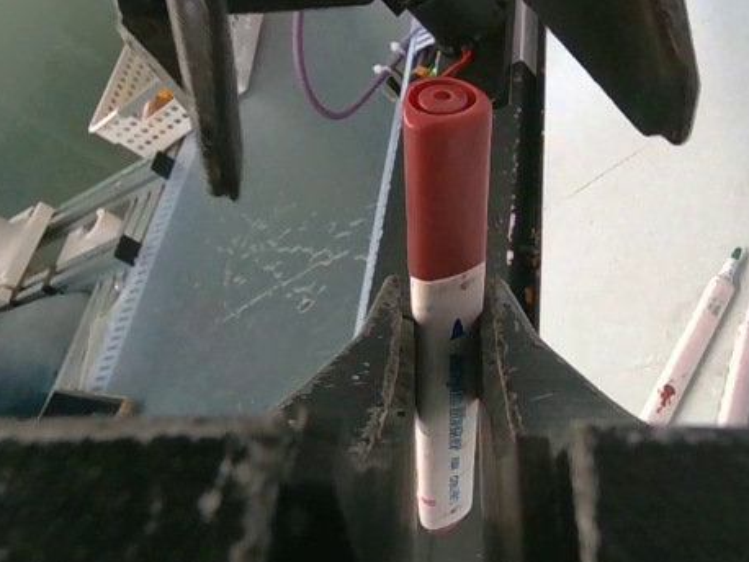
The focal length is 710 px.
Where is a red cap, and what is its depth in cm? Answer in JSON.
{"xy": [445, 105], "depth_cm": 9.5}
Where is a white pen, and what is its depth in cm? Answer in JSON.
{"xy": [663, 402], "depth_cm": 33.2}
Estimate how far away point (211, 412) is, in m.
0.553
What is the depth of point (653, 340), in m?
0.360
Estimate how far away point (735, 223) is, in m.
0.367
